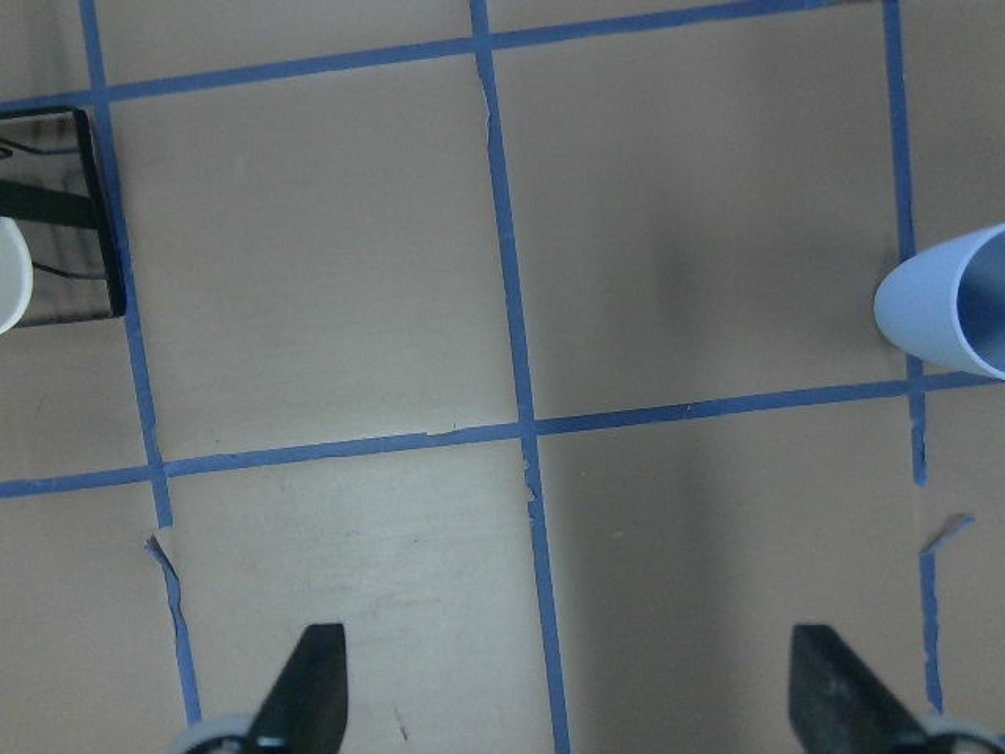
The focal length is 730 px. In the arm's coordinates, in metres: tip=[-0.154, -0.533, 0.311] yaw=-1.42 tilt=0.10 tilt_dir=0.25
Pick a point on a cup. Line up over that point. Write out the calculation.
Cup: at (939, 305)
Spot straight below the gripper: (535, 463)
Error right in the picture ≈ 0.196 m
Error up in the picture ≈ 0.087 m
Picture right, in the arm's axes = (cos(yaw), sin(yaw)) = (cos(-1.42), sin(-1.42)) = (0.150, -0.989)
Picture up, in the arm's axes = (-sin(yaw), cos(yaw)) = (0.989, 0.150)
Move = error right × picture right + error up × picture up = 0.196 × (0.150, -0.989) + 0.087 × (0.989, 0.150) = (0.115, -0.181) m
Target = tip + move = (-0.154, -0.533) + (0.115, -0.181) = (-0.039, -0.714) m
Length of the move = √(0.115² + (-0.181)²) = 0.214 m
Lined up already (within 0.02 m)? 0.214 ≥ 0.02, so no
